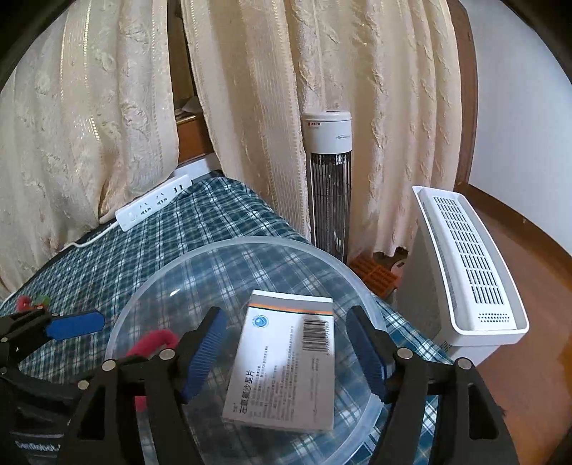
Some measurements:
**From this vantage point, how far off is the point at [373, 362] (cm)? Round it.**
about 7 cm

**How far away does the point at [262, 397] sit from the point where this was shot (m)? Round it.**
about 0.11 m

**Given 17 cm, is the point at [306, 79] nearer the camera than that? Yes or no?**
no

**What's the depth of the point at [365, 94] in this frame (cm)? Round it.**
about 53 cm

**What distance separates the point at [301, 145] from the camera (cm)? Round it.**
about 43 cm

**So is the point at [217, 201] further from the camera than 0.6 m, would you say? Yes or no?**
no

